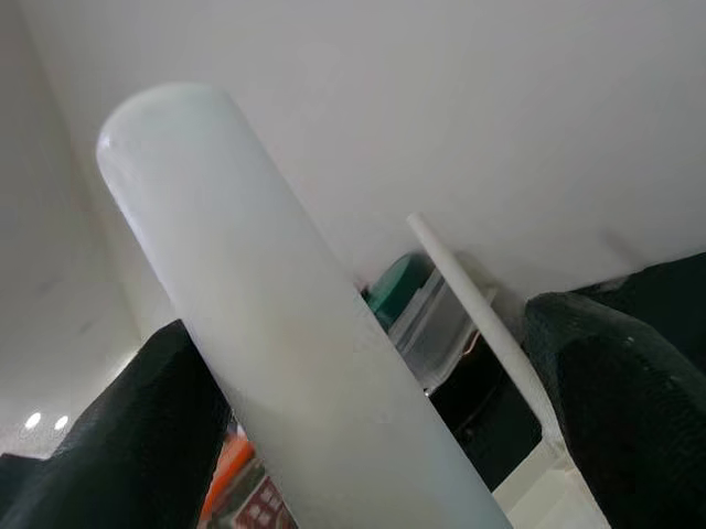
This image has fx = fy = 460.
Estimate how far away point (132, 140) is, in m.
0.076
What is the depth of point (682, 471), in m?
0.061
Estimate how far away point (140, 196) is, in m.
0.076
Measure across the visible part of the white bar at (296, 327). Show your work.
Physical span ≈ 2.8 cm
Edge pixels: (218, 379), (354, 290)
Span in the image = √((354 - 218)² + (379 - 290)²) = 163 px
